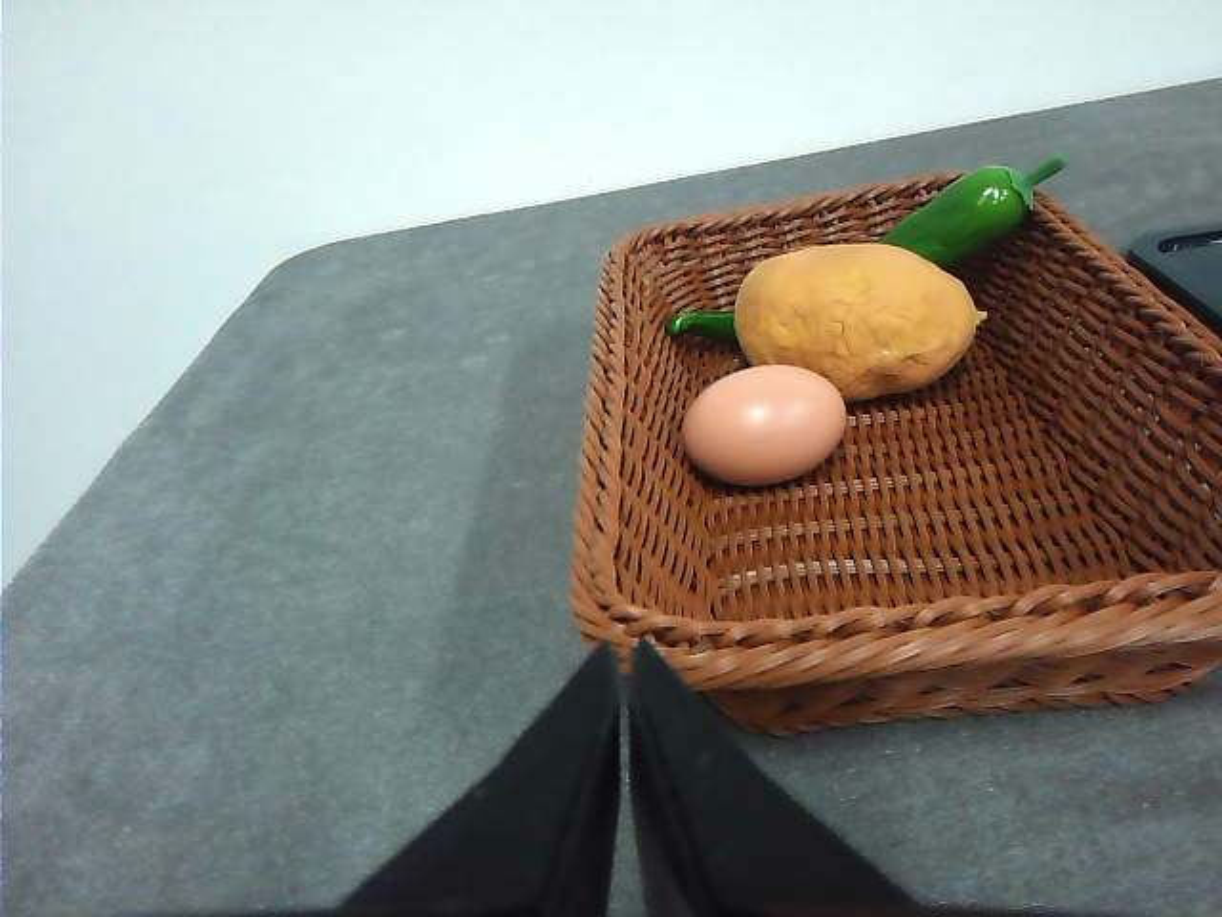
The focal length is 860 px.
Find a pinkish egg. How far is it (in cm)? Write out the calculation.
Pixel: (764, 423)
Edges: (686, 445), (844, 405)
Apparent size = sqrt((844 - 686)**2 + (445 - 405)**2) = 163 px
Physical size ~ 5.8 cm
Depth = focal length * physical size / apparent size = 860 * 5.8 / 163 = 30.6 cm
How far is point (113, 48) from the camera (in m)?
0.628
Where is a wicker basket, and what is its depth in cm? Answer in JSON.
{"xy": [631, 575], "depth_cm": 23.2}
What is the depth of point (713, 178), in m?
0.686
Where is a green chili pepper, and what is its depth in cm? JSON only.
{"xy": [972, 213], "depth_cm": 36.1}
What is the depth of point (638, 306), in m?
0.379
